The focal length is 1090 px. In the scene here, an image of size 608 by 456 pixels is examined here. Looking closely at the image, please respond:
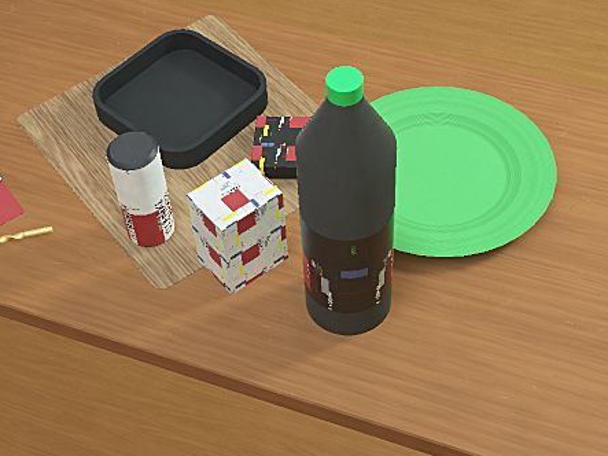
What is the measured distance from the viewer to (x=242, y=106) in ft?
4.183

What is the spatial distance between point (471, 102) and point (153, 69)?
1.288ft

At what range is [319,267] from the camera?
3.390 ft

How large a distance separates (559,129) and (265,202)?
15.35 inches

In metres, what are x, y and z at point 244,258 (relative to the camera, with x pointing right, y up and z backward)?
(-0.060, -0.032, -1.117)

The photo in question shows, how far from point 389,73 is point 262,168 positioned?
0.731 feet

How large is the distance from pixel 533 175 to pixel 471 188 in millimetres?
68

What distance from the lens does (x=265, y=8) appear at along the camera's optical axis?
2.715m

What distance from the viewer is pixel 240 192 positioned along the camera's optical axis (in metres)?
1.087

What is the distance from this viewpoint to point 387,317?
3.672 feet

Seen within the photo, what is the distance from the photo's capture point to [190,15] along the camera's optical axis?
1.427 meters

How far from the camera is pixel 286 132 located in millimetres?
1257

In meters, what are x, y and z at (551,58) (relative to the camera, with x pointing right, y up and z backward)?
(0.564, 0.388, -2.556)

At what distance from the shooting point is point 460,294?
44.63 inches

